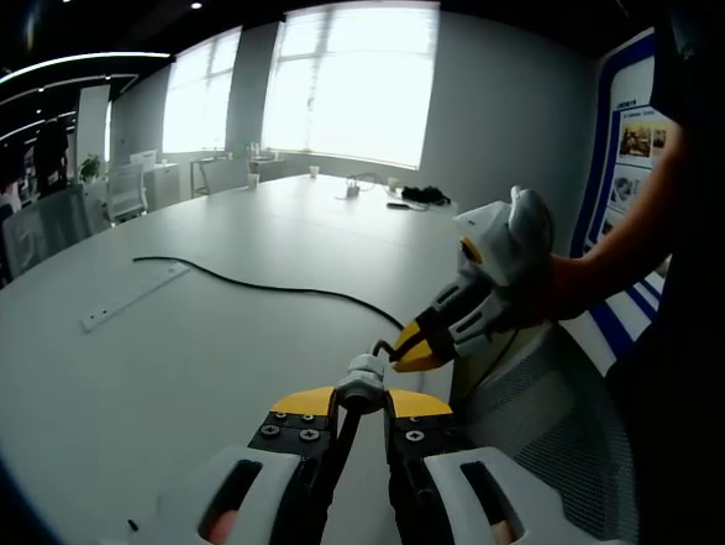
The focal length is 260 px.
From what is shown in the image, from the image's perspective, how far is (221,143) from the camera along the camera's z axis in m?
2.98

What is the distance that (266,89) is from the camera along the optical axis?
2.48 metres

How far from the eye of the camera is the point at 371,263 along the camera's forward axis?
0.66 metres

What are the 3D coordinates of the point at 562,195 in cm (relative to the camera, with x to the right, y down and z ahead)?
(177.7, -67.8, 174.5)

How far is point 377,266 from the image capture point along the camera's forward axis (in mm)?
649

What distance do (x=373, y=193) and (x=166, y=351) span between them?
1448 millimetres

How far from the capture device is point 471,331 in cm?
21.1

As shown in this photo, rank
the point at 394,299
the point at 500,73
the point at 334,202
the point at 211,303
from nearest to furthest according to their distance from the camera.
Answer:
the point at 211,303, the point at 394,299, the point at 334,202, the point at 500,73

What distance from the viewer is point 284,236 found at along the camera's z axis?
748 millimetres

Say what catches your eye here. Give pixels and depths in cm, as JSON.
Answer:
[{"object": "gland", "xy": [361, 376], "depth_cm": 11.5}]

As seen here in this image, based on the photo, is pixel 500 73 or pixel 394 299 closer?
pixel 394 299

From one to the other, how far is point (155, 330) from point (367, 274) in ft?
1.50

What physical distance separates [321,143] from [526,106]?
2116 mm

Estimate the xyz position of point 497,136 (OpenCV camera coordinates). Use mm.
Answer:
(1173, -1180, 1832)

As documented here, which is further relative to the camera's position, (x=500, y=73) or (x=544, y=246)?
(x=500, y=73)

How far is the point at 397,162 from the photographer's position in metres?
2.37

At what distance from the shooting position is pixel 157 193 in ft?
8.47

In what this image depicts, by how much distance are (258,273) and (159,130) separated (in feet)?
16.87
